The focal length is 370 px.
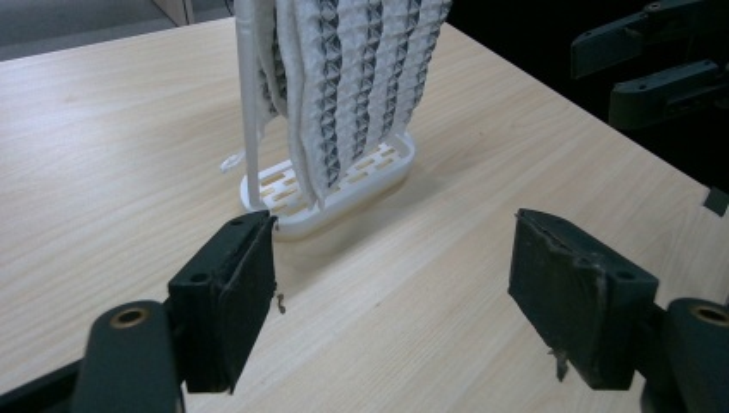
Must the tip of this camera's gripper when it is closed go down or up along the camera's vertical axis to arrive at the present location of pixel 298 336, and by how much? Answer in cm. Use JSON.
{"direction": "down", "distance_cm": 7.8}

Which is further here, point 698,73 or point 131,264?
point 131,264

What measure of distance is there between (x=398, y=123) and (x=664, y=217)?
311 millimetres

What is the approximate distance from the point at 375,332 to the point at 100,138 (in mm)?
283

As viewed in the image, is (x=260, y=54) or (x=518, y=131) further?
(x=518, y=131)

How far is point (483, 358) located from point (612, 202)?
0.807 feet

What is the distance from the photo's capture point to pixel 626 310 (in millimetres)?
64

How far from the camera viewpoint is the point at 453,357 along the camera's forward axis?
0.255 m

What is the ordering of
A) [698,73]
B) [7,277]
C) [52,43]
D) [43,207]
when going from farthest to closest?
[52,43] → [43,207] → [7,277] → [698,73]

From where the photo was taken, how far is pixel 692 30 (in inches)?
8.11

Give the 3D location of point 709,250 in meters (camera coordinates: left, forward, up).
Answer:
(-0.344, 0.370, -0.044)

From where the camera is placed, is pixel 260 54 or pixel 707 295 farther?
pixel 707 295

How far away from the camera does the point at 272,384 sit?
0.737 feet

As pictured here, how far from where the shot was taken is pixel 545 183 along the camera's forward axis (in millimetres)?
389

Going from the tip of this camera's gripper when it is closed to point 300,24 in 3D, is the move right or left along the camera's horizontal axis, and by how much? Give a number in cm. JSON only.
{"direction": "left", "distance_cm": 3.8}

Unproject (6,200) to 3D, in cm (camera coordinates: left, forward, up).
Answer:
(25.9, 26.8, 0.5)

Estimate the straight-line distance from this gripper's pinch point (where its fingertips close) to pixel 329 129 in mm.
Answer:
126

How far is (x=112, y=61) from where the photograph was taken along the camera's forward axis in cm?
38.6

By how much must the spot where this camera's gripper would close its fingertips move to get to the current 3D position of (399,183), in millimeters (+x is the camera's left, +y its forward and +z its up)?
(-23, 235, 29)

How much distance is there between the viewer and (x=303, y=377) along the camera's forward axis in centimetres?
23.0

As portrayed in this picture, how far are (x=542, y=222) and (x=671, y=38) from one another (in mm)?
210

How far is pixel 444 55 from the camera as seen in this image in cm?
51.4

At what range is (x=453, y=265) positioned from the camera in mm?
302

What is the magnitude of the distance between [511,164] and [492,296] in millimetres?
166

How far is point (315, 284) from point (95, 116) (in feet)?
0.843

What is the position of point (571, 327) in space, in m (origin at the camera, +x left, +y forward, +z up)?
(-0.041, 0.073, -0.024)

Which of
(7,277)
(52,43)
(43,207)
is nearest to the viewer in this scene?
(7,277)
